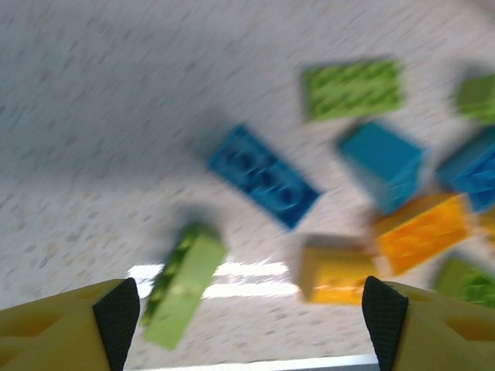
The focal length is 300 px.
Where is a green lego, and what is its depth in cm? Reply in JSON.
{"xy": [186, 276], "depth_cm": 15.8}
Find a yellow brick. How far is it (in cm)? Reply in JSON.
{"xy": [413, 235], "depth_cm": 19.5}
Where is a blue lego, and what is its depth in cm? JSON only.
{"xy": [243, 160], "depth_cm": 16.9}
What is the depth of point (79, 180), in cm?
17.4
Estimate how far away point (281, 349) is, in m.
0.207
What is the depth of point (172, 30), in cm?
17.5
